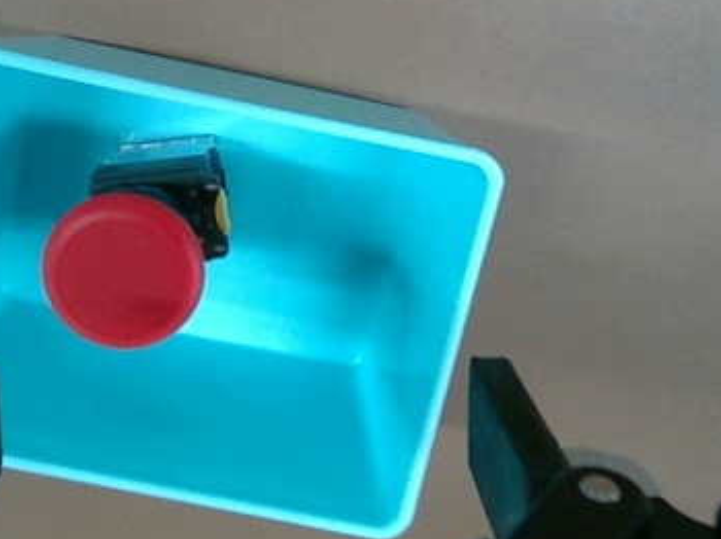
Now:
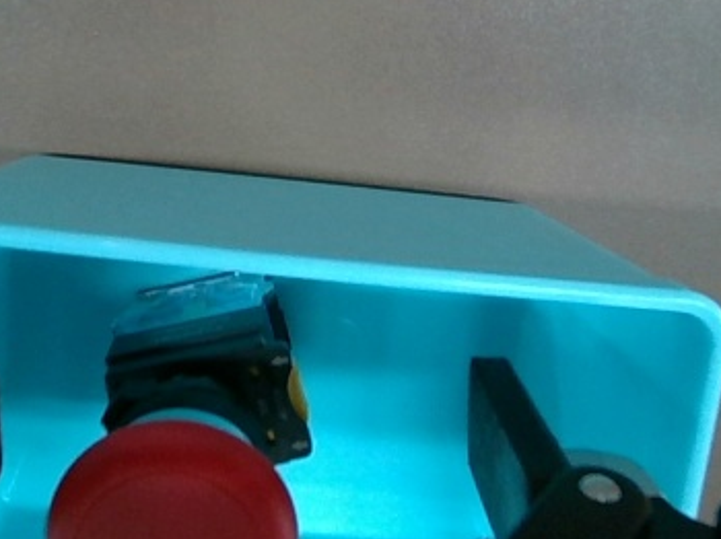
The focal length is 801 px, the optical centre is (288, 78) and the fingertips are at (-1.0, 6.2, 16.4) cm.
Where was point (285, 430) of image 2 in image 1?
[210, 237]
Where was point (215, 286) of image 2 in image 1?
[175, 144]
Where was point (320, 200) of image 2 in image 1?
[260, 83]
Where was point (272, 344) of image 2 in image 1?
[208, 176]
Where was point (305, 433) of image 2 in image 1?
[225, 241]
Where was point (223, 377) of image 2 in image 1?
[171, 192]
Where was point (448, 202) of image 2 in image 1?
[352, 99]
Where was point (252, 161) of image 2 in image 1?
[214, 57]
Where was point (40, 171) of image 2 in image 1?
[58, 43]
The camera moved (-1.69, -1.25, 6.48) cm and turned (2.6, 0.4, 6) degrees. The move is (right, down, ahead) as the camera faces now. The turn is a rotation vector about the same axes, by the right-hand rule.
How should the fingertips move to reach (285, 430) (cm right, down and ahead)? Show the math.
In image 1: (210, 237)
Lens distortion: small
Corrected for the turn = (210, 237) rotated by (-2.6, -0.4, -6) degrees = (223, 283)
Shift in y = 283 - 430 = -147 px
Pixels from centre = 283 - 78 = 205 px
Depth = (focal length * move down - pixels from centre * move ahead) / shift = (801 * (-1.25) - 205 * 6.48) / (-147) = (-1001.25 - 1328.4) / (-147) = -2329.65 / (-147) = 15.8 cm
Right of the camera = (x - centre x) * depth / focal length = (285 - 288) * 15.8 / 801 = -0.1 cm
Down from the camera = (y - centre y) * depth / focal length = (430 - 78) * 15.8 / 801 = 6.9 cm
Offset = (right, down, depth) - fingertips = (-0.1, 6.9, 15.8) - (-1.0, 6.2, 16.4) = (0.9, 0.7, -0.6) cm
If I closed now, would that point be between the fingertips? yes
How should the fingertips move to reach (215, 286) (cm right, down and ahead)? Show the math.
In image 1: (175, 144)
Lens distortion: small
Corrected for the turn = (175, 144) rotated by (-2.6, -0.4, -6) degrees = (178, 193)
Shift in y = 193 - 286 = -93 px
Pixels from centre = 193 - 78 = 115 px
Depth = (focal length * move down - pixels from centre * move ahead) / shift = (801 * (-1.25) - 115 * 6.48) / (-93) = (-1001.25 - 745.2) / (-93) = -1746.45 / (-93) = 18.8 cm
Right of the camera = (x - centre x) * depth / focal length = (215 - 288) * 18.8 / 801 = -1.7 cm
Down from the camera = (y - centre y) * depth / focal length = (286 - 78) * 18.8 / 801 = 4.9 cm
Offset = (right, down, depth) - fingertips = (-1.7, 4.9, 18.8) - (-1.0, 6.2, 16.4) = (-0.7, -1.3, 2.4) cm
If I closed now, would that point be between the fingertips? no
